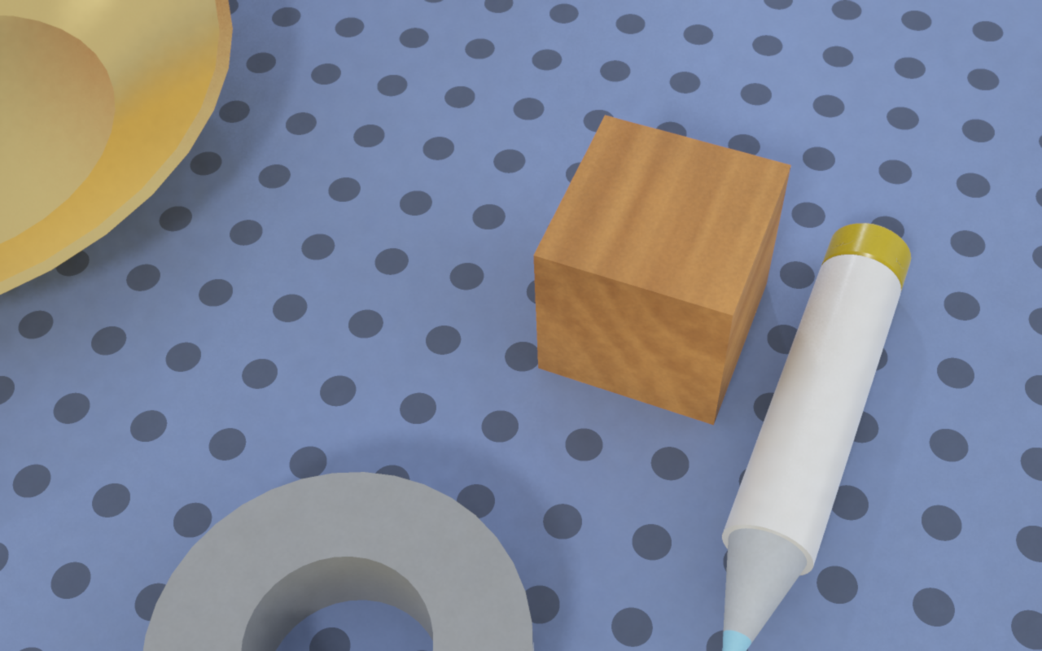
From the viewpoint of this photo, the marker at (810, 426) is 234 millimeters away.
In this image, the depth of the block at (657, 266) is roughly 231 millimeters.
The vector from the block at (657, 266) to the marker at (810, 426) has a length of 41 millimeters.
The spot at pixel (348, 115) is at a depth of 308 millimeters.
